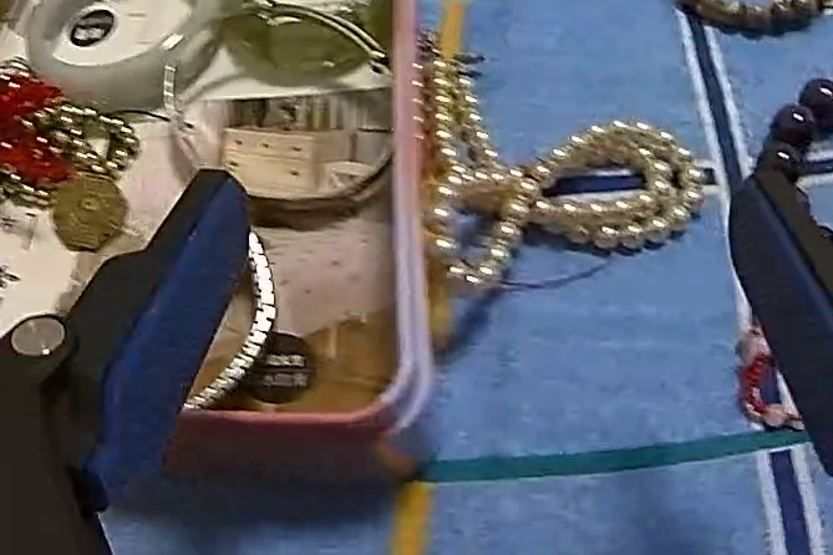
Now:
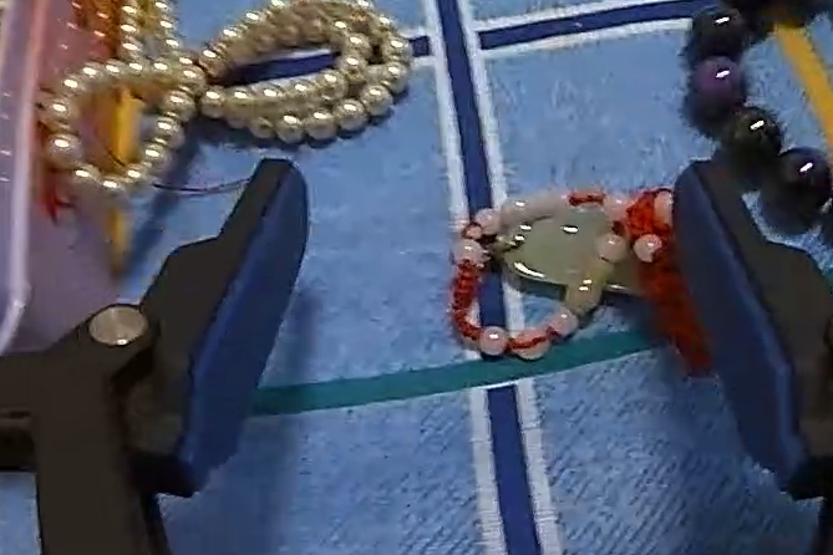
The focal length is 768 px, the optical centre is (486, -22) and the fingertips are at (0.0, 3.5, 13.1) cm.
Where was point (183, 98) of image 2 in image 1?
[521, 206]
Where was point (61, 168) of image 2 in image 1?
[438, 265]
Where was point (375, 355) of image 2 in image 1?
[680, 425]
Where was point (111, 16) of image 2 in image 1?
[427, 121]
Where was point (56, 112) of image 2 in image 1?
[438, 216]
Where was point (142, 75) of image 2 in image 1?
[486, 183]
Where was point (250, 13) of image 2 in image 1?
[575, 136]
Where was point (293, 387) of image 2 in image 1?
[616, 451]
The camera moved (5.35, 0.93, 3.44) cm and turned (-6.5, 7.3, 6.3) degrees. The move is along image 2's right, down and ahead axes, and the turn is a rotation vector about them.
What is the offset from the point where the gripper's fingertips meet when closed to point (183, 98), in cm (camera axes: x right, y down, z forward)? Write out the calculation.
Same point in image 1: (521, 206)
Lens distortion: too large to triangulate
Depth by eye: about 15.0 cm
Right of the camera: about -6.3 cm
Down from the camera: about 2.5 cm
Offset = (right, down, depth) - fingertips = (-6.3, 2.5, 15.0) - (0.0, 3.5, 13.1) = (-6.3, -1.0, 1.9) cm
If I closed now, would that point be between the fingertips? no
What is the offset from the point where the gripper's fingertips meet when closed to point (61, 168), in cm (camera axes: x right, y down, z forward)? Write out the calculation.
Same point in image 1: (438, 265)
Lens distortion: too large to triangulate
Depth by eye: about 12.4 cm
Right of the camera: about -7.9 cm
Down from the camera: about 3.5 cm
Offset = (right, down, depth) - fingertips = (-7.9, 3.5, 12.4) - (0.0, 3.5, 13.1) = (-7.9, 0.0, -0.7) cm
If I closed now, would that point be between the fingertips? no
